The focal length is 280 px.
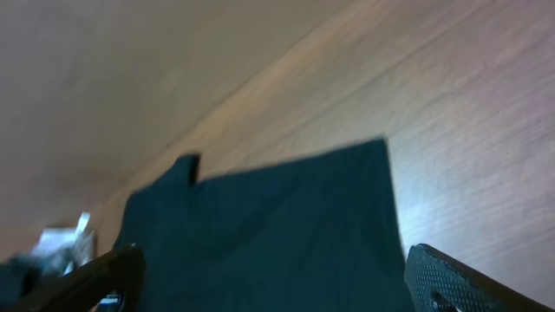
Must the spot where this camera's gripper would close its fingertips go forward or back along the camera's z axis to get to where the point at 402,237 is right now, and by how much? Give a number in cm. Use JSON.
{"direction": "forward", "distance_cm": 26.7}

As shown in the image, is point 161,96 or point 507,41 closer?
point 507,41

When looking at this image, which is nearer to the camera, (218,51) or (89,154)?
(218,51)

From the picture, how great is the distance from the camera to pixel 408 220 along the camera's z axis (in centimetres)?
36.4

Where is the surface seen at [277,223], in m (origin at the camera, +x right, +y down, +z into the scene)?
(0.005, 0.111, 0.459)

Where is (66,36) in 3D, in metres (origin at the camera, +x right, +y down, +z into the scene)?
(-0.288, -0.163, 0.385)

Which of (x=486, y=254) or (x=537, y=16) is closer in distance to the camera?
(x=486, y=254)

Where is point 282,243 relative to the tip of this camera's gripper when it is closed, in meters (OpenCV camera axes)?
(0.012, 0.106, 0.348)

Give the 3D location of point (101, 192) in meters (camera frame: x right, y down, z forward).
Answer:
(-0.449, 0.099, 0.725)

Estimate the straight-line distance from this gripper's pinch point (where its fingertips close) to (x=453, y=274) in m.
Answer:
0.052

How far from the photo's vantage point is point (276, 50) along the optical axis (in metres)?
0.553

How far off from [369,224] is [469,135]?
17.2 cm

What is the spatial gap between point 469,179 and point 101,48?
53.9 centimetres

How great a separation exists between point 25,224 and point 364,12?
0.928 metres

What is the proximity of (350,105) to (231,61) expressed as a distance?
23.9cm

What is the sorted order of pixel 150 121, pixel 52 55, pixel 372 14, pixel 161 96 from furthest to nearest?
pixel 150 121
pixel 161 96
pixel 372 14
pixel 52 55

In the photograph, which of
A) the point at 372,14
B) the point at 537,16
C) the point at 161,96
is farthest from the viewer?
the point at 161,96

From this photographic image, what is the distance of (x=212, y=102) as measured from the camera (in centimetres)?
60.6

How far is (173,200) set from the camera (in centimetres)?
59.6

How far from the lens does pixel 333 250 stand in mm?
399

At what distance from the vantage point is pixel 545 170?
1.017 feet

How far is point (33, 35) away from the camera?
0.368 m

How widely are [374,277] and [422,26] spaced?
0.377 meters

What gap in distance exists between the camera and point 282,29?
1.697 feet

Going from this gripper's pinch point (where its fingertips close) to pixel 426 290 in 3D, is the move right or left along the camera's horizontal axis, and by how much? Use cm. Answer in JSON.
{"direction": "right", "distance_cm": 4.6}

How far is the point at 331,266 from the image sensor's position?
15.51 inches

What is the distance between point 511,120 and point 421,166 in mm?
114
